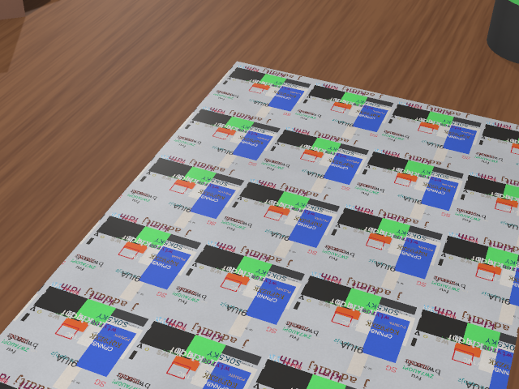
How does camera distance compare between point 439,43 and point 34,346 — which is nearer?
point 34,346

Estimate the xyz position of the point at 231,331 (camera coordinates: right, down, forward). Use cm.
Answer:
(-1.2, 6.1, 35.7)

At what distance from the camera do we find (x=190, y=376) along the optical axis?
33.8cm

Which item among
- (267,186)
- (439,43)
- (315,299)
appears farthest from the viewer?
(439,43)

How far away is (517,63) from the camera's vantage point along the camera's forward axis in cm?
54.6

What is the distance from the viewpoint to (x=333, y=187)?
1.435 ft

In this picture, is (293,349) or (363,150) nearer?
(293,349)

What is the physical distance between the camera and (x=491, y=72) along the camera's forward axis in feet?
1.759

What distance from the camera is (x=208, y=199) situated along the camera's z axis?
0.427 meters

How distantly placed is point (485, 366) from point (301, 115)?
20.4 centimetres

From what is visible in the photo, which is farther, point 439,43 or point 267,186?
point 439,43

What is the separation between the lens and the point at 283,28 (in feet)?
1.896

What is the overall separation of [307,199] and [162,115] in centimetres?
11.5

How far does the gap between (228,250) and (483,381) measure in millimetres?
134

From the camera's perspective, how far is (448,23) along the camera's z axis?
0.589 metres

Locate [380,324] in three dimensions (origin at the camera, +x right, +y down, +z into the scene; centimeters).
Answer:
(5.4, 5.8, 36.2)

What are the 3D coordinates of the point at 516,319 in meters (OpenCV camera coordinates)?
(0.116, 0.057, 0.366)

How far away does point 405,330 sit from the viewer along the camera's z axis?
0.360m

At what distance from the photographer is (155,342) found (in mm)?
351

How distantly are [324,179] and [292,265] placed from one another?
0.232 feet

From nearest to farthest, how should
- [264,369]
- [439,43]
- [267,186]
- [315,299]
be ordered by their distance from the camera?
1. [264,369]
2. [315,299]
3. [267,186]
4. [439,43]

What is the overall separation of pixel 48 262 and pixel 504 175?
0.250m

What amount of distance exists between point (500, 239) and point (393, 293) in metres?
0.071
